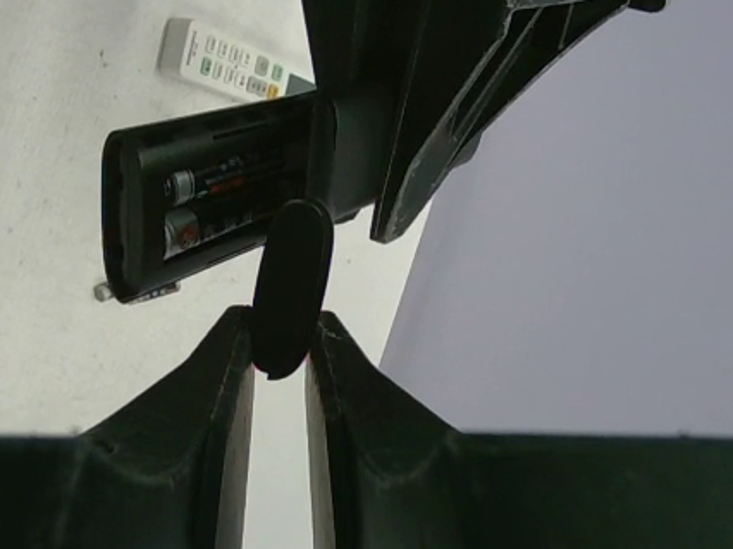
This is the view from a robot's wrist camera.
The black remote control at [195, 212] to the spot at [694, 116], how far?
0.692 m
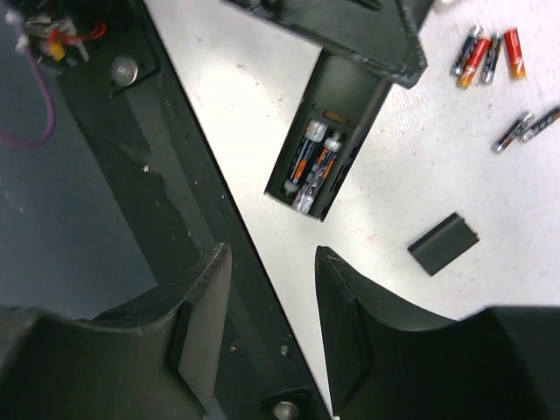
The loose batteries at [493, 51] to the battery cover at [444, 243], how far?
0.184 m
